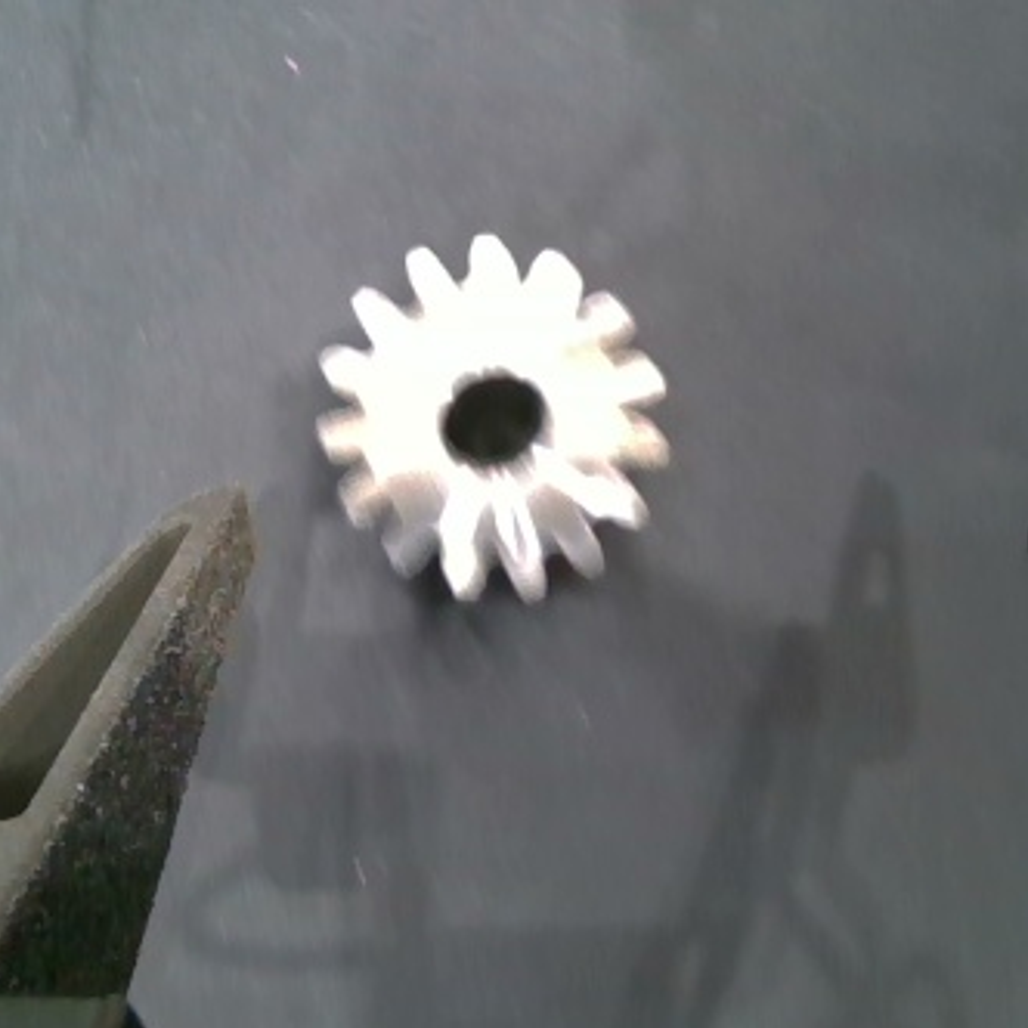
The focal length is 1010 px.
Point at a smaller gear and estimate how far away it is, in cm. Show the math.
Pixel: (490, 435)
Endpoints: (493, 236), (493, 565)
Span in the image = 565 − 236 = 329 px
Actual span ≈ 4.7 cm
Depth = focal length × actual span ÷ span in the image = 1010 × 4.7 ÷ 329 = 14.4 cm
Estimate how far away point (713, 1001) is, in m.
0.196
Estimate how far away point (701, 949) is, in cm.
19.3
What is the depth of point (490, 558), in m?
0.149
